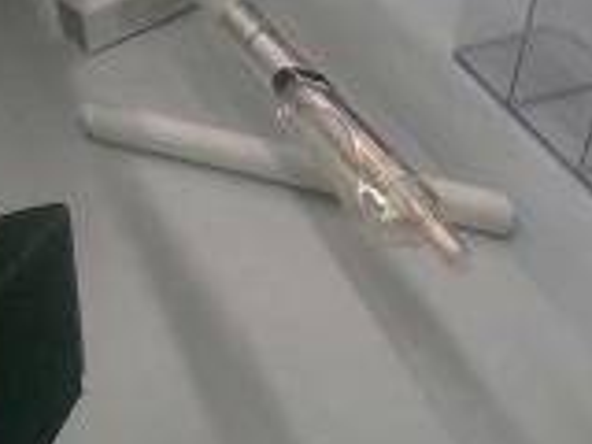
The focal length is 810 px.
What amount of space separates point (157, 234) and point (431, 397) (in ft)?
0.306

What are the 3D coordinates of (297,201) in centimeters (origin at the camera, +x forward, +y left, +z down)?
(25.5, -0.1, -0.7)

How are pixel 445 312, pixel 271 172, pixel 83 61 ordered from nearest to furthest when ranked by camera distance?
pixel 445 312 < pixel 271 172 < pixel 83 61

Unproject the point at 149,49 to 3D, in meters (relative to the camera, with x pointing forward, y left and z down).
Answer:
(0.314, 0.057, -0.068)

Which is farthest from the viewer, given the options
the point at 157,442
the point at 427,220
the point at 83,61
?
the point at 83,61

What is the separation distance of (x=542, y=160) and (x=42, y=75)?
0.183 metres

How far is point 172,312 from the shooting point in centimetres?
22.1

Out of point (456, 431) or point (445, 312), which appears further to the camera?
point (445, 312)

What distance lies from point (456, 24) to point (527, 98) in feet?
0.161

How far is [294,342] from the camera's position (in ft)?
0.705

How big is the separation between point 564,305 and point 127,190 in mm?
136

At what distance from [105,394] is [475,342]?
0.097 metres

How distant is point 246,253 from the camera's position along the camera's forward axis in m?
0.238

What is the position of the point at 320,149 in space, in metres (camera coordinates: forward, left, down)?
(0.175, -0.005, -0.016)

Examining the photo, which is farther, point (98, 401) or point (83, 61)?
point (83, 61)

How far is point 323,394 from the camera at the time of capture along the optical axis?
20.4 cm

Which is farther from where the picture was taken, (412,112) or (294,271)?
(412,112)

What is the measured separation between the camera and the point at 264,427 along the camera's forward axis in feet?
0.645

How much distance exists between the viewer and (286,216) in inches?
9.84

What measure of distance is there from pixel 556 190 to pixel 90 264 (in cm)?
15.0

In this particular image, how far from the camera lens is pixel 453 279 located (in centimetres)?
23.3

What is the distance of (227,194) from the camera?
25.6 centimetres

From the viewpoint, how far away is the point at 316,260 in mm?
237
